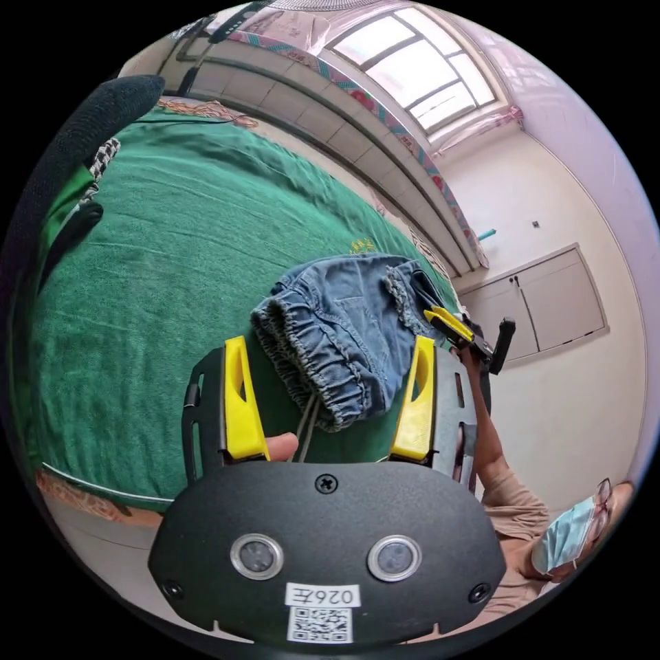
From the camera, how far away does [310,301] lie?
276 millimetres

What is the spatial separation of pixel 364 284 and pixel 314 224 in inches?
7.77

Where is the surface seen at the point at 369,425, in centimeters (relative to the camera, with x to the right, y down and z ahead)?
(7.7, 18.0, 36.1)

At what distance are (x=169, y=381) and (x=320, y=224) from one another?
46.6cm

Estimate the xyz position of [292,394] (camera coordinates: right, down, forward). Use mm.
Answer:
(-56, 84, 267)

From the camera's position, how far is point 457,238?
6.071ft

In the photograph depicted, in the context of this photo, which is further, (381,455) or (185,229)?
(381,455)

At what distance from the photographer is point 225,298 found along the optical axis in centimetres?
25.1

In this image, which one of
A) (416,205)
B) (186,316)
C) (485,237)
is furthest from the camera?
(485,237)

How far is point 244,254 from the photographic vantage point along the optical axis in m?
0.290

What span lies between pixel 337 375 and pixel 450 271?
3.144 m

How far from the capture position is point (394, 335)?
18.73 inches

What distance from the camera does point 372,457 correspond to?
1.127 ft

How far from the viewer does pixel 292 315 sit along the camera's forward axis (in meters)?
0.240

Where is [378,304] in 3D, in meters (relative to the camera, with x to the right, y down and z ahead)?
(0.122, -0.084, 0.487)

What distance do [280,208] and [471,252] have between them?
278.8cm

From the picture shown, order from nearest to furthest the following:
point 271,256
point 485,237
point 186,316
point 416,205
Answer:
point 186,316, point 271,256, point 416,205, point 485,237

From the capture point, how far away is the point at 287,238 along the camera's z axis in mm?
358

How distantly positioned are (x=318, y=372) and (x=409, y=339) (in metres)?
0.363

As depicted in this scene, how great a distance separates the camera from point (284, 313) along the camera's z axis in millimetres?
238

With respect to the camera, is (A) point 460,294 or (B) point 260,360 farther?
(A) point 460,294

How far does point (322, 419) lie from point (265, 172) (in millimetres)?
585

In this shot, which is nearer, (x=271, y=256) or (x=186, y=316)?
(x=186, y=316)
